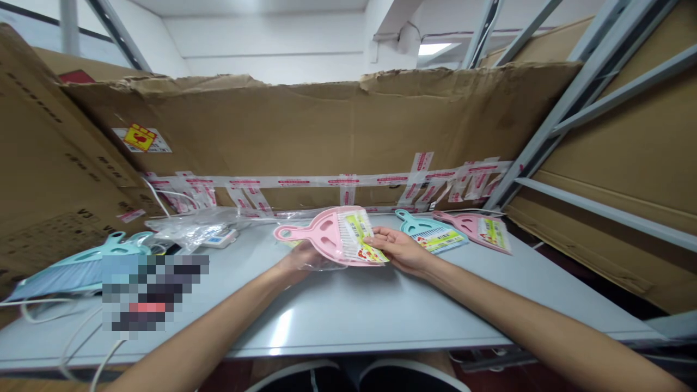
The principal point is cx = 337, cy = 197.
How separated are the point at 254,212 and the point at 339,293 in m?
0.409

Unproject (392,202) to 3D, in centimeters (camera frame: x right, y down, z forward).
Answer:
(18.2, 2.3, 57.2)

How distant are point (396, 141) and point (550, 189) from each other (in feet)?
1.306

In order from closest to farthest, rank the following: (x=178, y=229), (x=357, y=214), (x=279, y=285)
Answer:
(x=279, y=285) < (x=357, y=214) < (x=178, y=229)

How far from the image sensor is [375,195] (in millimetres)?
527

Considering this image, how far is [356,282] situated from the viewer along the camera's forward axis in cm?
36.2

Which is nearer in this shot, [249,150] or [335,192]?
[249,150]

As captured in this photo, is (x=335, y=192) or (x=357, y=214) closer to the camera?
(x=357, y=214)

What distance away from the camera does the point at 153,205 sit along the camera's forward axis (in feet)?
1.760

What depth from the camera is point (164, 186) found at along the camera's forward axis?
49.6 cm

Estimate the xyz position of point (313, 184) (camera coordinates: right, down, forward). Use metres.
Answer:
(-0.067, -0.045, 0.470)

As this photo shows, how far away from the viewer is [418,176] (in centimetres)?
47.4

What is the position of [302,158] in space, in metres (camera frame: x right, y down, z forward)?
(-0.086, -0.121, 0.417)

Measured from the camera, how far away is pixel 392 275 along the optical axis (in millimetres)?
377

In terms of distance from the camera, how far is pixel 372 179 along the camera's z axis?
0.467 metres

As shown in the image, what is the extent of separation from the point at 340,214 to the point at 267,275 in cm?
19.6

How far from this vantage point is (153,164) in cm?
44.9

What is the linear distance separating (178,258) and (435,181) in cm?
69.1

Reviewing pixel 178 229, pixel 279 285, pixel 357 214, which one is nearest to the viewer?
pixel 279 285

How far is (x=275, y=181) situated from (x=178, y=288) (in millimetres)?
398

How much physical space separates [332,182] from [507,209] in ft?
1.891

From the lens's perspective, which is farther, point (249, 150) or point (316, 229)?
point (249, 150)

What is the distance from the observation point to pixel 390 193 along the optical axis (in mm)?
525
